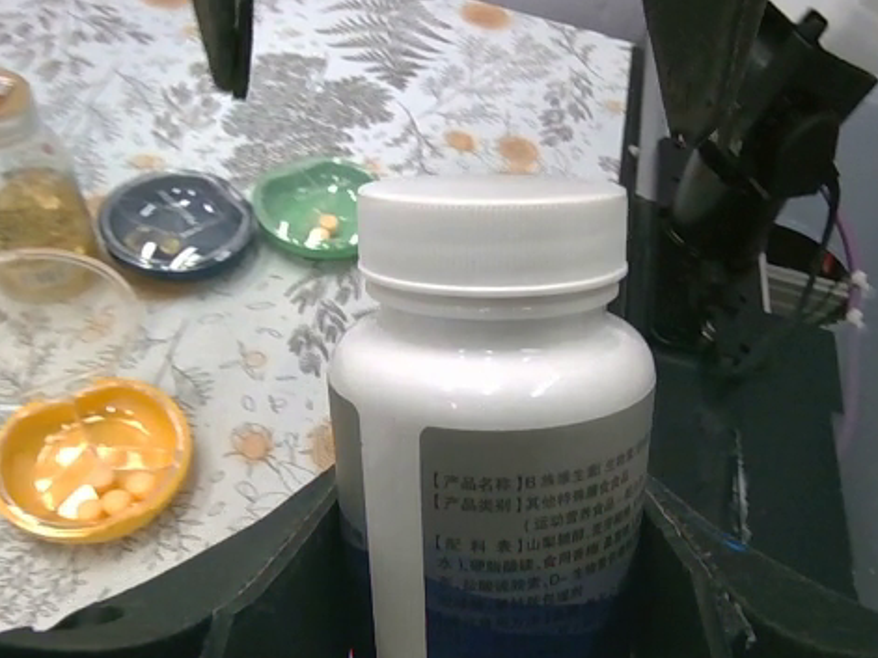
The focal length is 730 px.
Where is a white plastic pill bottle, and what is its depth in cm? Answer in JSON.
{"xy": [491, 396], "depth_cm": 9.2}
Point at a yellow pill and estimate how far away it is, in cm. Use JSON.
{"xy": [114, 500], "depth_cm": 28.7}
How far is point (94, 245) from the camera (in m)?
0.353
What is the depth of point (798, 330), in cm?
43.4
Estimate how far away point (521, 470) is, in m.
0.094
